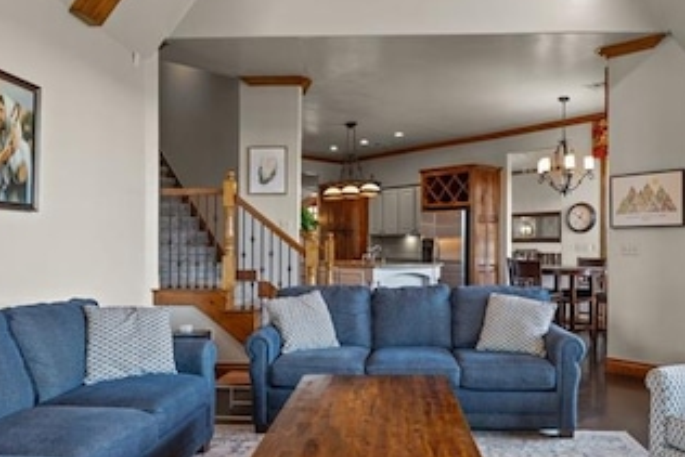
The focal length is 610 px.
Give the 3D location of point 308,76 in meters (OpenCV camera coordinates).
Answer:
(-0.35, -1.70, 7.02)

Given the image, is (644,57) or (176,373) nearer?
(176,373)

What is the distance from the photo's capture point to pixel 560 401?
3774 millimetres

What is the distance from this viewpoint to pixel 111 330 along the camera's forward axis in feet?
11.8

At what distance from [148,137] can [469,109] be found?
457 cm

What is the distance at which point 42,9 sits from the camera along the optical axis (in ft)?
13.5

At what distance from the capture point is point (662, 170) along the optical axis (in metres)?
5.39

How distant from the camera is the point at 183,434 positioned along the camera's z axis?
3.23 metres

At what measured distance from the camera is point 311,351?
13.7 feet

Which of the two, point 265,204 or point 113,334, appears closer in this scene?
point 113,334

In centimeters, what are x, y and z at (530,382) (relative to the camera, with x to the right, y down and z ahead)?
(121, 99, 381)

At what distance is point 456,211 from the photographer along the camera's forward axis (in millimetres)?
10480

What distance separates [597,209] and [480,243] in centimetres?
194

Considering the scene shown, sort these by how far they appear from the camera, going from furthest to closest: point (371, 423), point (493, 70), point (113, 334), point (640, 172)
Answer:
1. point (493, 70)
2. point (640, 172)
3. point (113, 334)
4. point (371, 423)

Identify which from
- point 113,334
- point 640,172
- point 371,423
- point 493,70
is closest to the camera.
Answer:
point 371,423

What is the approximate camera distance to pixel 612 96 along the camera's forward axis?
5.94 meters

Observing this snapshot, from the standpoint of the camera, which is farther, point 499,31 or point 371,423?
point 499,31

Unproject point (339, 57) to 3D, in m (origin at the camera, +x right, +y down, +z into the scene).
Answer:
(-0.01, -1.69, 6.18)

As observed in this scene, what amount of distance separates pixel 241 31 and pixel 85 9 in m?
1.45

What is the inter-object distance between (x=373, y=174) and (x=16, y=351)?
31.8ft

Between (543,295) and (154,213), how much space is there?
346 cm

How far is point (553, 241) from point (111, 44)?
798cm

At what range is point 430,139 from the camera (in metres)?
10.7
